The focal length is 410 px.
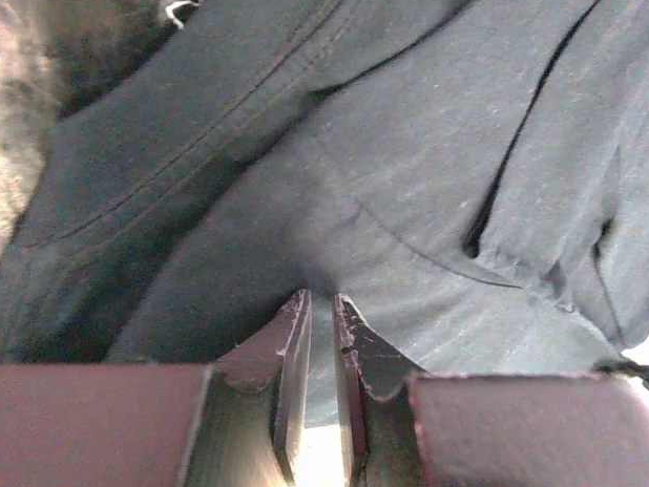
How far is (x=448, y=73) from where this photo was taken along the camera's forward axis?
13.1 centimetres

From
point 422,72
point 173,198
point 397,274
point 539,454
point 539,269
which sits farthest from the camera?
point 539,269

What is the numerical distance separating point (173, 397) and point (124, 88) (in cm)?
7.5

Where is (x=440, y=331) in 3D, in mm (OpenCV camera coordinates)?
(61, 46, 216)

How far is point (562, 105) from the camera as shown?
6.83 inches

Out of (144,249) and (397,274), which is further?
(397,274)

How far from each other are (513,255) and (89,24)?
0.662ft

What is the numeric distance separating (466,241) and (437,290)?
2.6 centimetres

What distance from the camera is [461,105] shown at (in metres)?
0.141

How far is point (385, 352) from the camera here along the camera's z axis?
8.9cm

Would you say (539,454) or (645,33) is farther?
(645,33)

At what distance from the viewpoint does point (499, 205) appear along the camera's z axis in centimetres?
18.4

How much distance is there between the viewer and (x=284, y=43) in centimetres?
10.0

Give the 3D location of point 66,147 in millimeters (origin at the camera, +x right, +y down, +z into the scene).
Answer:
(-55, -20, 87)

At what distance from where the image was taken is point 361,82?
0.118 m

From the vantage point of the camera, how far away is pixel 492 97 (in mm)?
147

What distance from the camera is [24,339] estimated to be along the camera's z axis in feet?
0.340

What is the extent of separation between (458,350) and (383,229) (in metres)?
0.124

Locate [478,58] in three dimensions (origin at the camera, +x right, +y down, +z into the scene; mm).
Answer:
(51, -61, 134)

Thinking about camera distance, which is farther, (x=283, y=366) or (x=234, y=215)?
(x=234, y=215)

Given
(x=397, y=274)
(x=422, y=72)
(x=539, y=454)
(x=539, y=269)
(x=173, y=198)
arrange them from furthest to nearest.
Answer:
1. (x=539, y=269)
2. (x=397, y=274)
3. (x=422, y=72)
4. (x=173, y=198)
5. (x=539, y=454)

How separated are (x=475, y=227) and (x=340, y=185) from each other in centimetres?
8.4

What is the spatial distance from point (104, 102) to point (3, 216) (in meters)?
0.033
